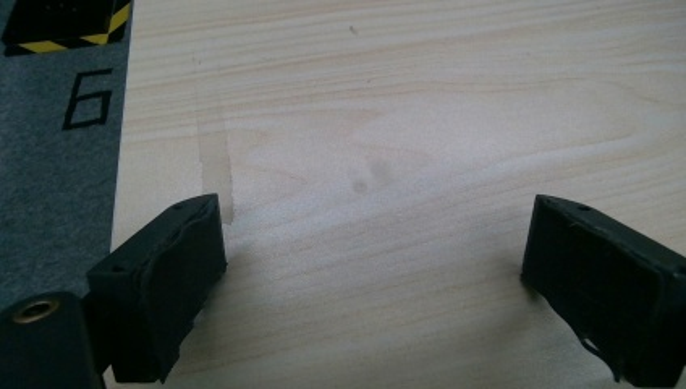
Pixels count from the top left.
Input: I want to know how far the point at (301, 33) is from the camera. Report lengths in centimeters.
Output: Approximately 14.6 cm.
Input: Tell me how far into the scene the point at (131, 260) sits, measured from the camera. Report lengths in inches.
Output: Close to 2.4 in.
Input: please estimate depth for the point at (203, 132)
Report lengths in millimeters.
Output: It's roughly 122 mm from the lens.
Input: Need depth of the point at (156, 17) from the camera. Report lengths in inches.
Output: The depth is 6.0 in.
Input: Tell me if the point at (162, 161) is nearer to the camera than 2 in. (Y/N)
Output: N
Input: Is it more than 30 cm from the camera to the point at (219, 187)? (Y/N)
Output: N
